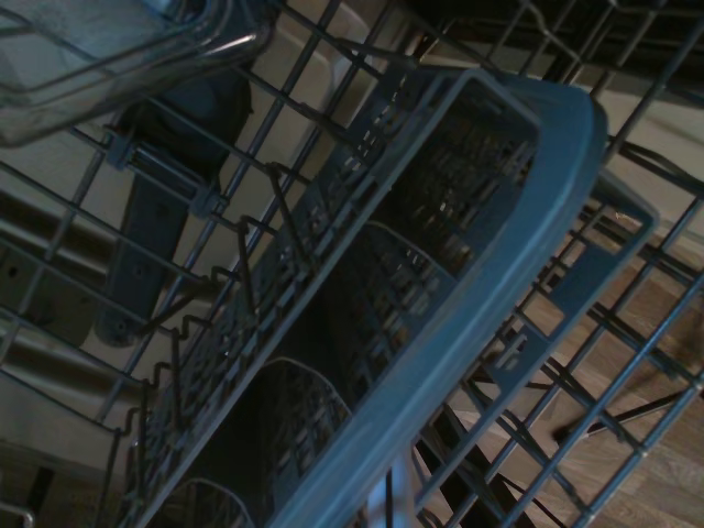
### Which is closest to the camera between the spot at 373,188 and the spot at 367,327?
spot at 373,188

### What is the true 3D distance from the spot at 367,327 to the spot at 312,403? Measure in cm. Leave out the unit.
4.0

### Hey, which is nearer the camera, the spot at 312,403 or the spot at 490,197?
spot at 490,197

### I need to know which of the spot at 281,460 and the spot at 105,95 is farther from the camera.
spot at 281,460

